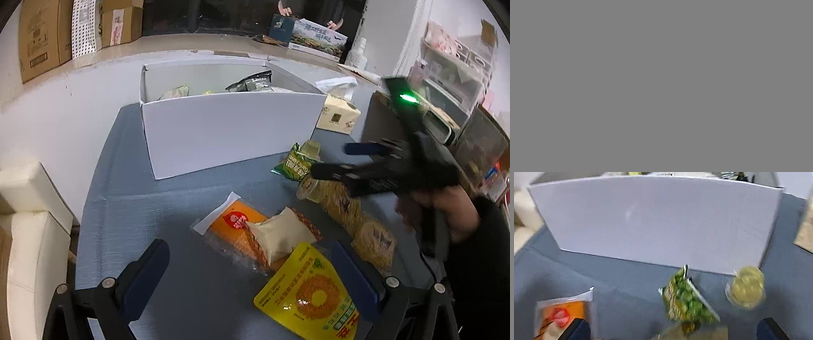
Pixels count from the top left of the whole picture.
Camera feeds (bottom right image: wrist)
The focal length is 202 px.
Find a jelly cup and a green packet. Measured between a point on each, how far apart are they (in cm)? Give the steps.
Jelly cup: at (747, 291), depth ≈ 19.7 cm
Green packet: at (688, 304), depth ≈ 17.1 cm
Offset in the image plane ≈ 6.4 cm
Depth offset = 19.7 - 17.1 = 2.6 cm
Straight-line distance = sqrt(offset in the image plane^2 + depth offset^2) = sqrt(6.4^2 + 2.6^2) = 6.9 cm
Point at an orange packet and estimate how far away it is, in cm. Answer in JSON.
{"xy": [560, 316], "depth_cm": 19.5}
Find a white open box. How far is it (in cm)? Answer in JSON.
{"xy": [659, 226], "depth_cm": 19.9}
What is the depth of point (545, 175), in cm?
21.8
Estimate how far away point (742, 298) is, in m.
0.203
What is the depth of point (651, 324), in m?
0.199
